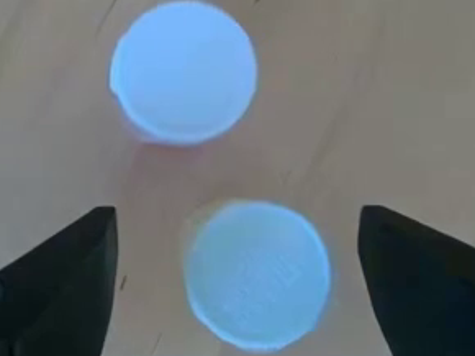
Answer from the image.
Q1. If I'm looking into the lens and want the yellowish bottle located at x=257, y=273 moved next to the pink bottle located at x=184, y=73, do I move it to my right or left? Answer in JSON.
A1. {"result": "right"}

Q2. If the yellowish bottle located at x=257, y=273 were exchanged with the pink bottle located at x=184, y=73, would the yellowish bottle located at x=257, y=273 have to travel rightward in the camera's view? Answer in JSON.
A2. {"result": "no"}

